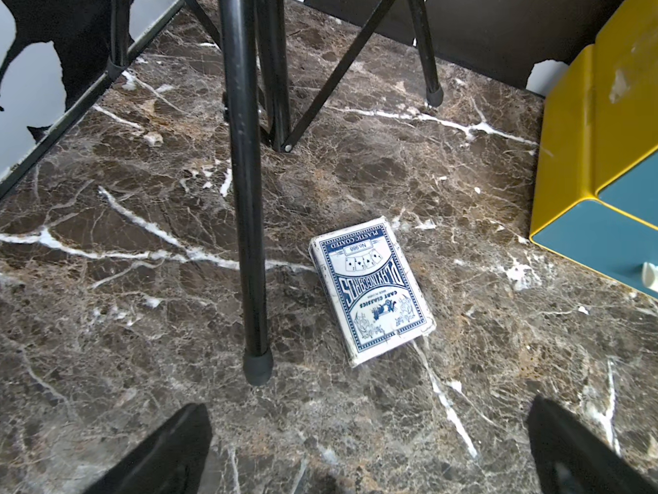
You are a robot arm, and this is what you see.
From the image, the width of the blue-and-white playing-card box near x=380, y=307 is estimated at six centimetres.
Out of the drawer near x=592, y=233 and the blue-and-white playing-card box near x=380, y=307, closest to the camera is the blue-and-white playing-card box.
